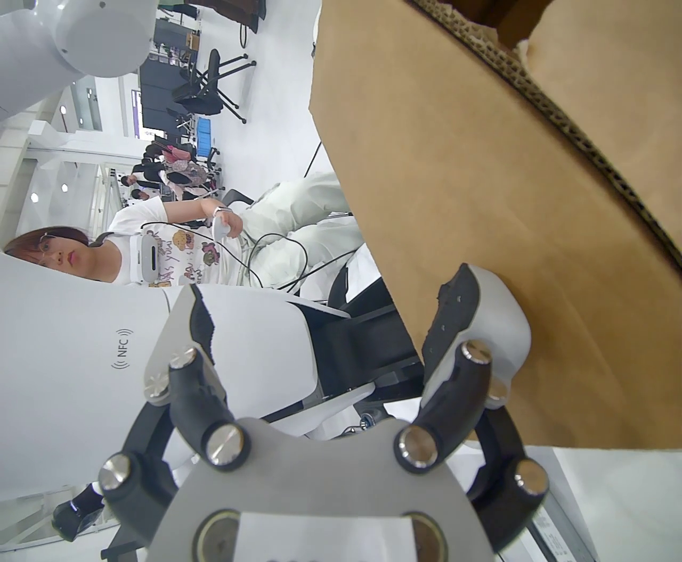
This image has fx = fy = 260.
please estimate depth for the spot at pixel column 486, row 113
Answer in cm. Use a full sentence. The range from the camera to the spot at pixel column 486, row 113 is 8.8 cm.
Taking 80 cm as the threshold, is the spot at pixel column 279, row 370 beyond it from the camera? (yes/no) No
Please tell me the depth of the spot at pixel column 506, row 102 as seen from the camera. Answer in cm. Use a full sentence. Relative to the camera, the spot at pixel column 506, row 102 sits at a depth of 8.0 cm.
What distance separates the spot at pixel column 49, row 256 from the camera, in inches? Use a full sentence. From the viewpoint of this photo, the spot at pixel column 49, row 256 is 24.9 in away.
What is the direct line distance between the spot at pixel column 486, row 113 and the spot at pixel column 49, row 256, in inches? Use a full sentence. The spot at pixel column 486, row 113 and the spot at pixel column 49, row 256 sit about 38.4 in from each other.
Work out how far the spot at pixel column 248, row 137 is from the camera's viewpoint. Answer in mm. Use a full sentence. From the viewpoint of this photo, the spot at pixel column 248, row 137 is 2710 mm away.
